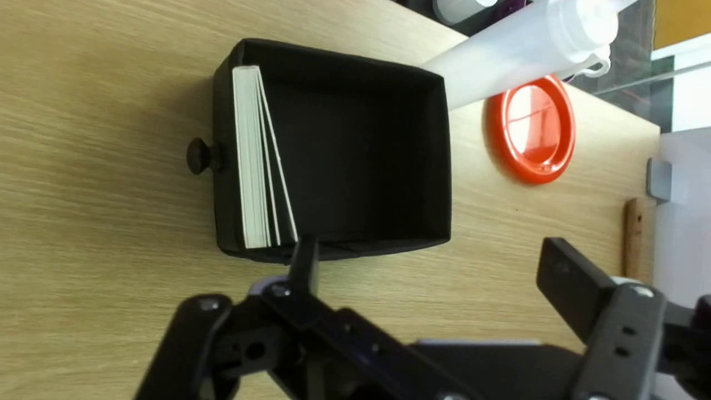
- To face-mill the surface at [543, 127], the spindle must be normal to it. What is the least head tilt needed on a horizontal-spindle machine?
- around 88°
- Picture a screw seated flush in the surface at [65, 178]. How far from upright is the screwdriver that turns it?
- around 0°
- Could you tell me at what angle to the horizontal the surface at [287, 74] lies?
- around 88°
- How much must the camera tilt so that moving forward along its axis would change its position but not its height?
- around 60°
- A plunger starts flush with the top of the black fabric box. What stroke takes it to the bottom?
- around 0.066 metres
